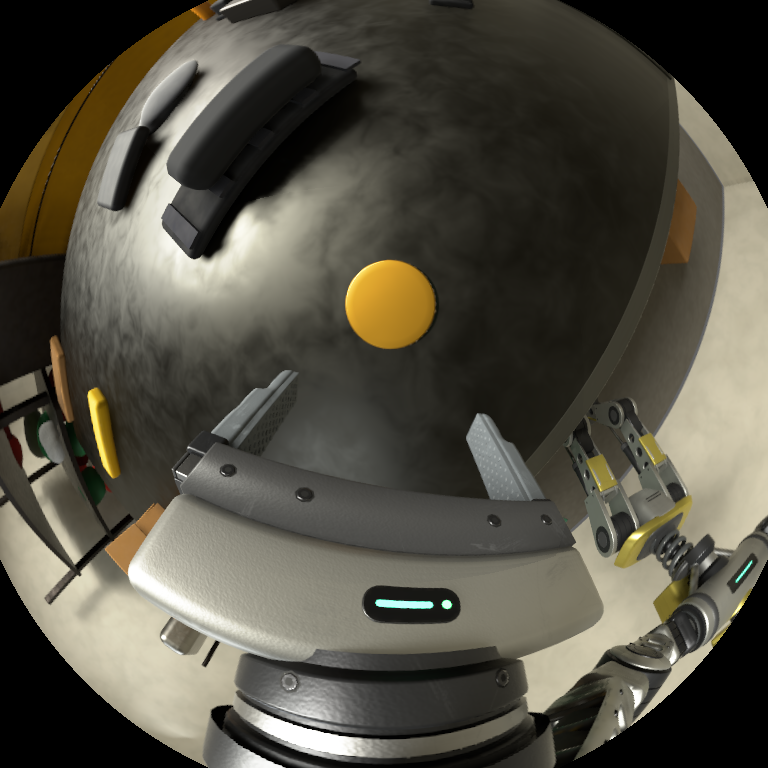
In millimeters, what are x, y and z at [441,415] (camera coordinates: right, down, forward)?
(75, 41, 326)

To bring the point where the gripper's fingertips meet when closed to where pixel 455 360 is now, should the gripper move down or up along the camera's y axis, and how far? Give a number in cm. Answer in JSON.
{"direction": "up", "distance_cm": 4.3}

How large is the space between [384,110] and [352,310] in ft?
1.095

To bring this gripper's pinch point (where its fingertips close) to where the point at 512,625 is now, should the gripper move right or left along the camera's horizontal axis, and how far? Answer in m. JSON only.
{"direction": "right", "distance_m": 0.023}

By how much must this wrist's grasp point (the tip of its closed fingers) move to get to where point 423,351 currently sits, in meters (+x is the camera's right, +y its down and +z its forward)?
(0.046, -0.054, 0.153)

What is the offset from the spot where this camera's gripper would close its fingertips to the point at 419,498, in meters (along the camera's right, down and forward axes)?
(0.007, 0.016, -0.090)

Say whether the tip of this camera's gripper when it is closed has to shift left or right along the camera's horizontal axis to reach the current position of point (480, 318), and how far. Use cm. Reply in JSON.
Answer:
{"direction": "right", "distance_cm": 11.3}

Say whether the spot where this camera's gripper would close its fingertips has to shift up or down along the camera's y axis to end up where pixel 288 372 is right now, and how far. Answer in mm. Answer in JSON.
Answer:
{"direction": "up", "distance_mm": 21}

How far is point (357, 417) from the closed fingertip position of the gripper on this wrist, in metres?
0.199

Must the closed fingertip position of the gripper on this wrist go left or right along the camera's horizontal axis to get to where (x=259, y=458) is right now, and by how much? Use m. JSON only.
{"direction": "left", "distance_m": 0.035}

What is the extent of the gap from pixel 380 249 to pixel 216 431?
0.270m

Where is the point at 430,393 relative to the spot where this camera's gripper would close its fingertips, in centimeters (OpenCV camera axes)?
(5.7, -0.2, 16.8)

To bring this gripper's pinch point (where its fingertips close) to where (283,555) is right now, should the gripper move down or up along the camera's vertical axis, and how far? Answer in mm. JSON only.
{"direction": "down", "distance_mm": 18}

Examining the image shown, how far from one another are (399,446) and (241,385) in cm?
26.1

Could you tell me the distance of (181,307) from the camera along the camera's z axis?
0.334 metres

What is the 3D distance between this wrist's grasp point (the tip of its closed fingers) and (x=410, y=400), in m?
0.177

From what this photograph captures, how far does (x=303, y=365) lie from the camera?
33.3cm

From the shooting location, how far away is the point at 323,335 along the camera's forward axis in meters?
0.316

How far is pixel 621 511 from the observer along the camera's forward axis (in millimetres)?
425

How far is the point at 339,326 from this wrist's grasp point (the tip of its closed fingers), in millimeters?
189
